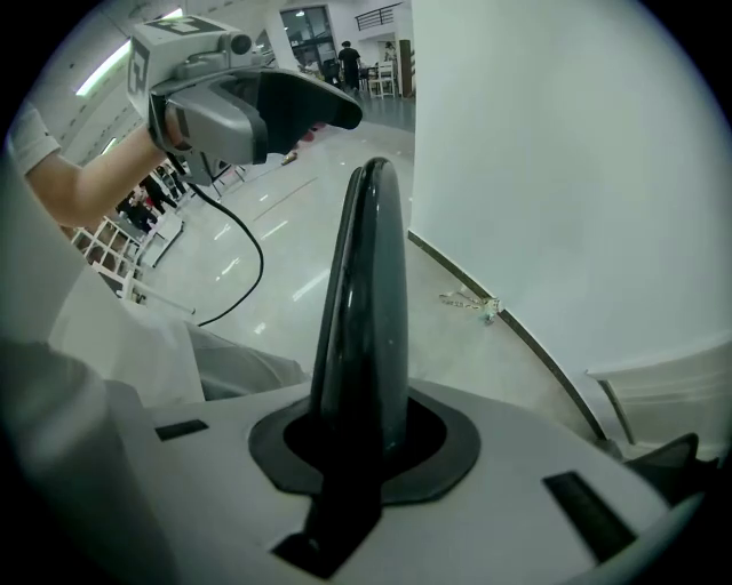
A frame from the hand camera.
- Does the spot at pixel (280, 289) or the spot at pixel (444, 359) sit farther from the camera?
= spot at pixel (280, 289)
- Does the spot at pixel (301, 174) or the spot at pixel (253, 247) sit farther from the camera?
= spot at pixel (301, 174)
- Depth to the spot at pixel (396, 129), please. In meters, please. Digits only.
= 1.66
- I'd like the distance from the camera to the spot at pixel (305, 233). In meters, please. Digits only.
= 1.46
